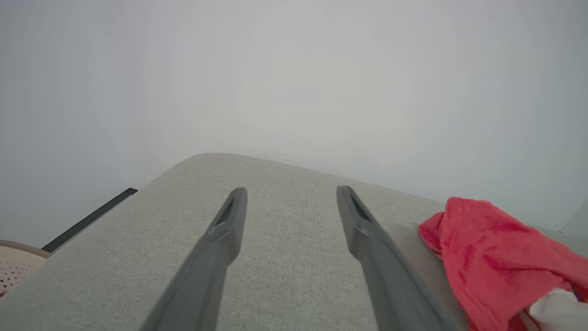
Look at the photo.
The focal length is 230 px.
> closer one? pixel column 538, row 54 / pixel column 53, row 212
Pixel column 538, row 54
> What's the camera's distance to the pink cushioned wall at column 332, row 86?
This image doesn't seem to have a pink cushioned wall in it.
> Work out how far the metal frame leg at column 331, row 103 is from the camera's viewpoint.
This image doesn't seem to have a metal frame leg in it.
> how far away is the pale wall at column 294, row 68 from the camera in this shot
Around 20.4 inches
